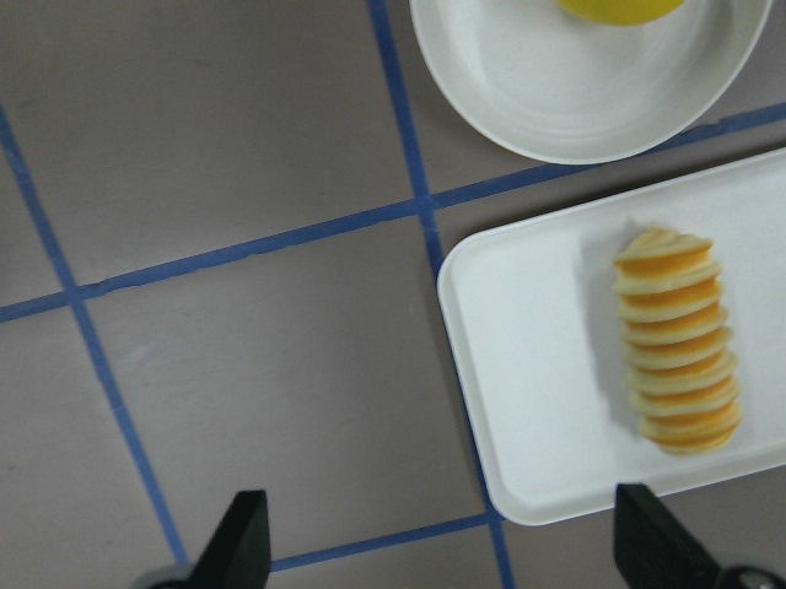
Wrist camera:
- For alignment with the plate located at (563, 88), how should the TCP move sideways and vertically in the tool frame? Roughly is fine.
- 0.09 meters right; 0.16 meters up
- what's the forward distance to the plate located at (563, 88) from the fingertips along the approach axis
Roughly is fine.
- 0.20 meters
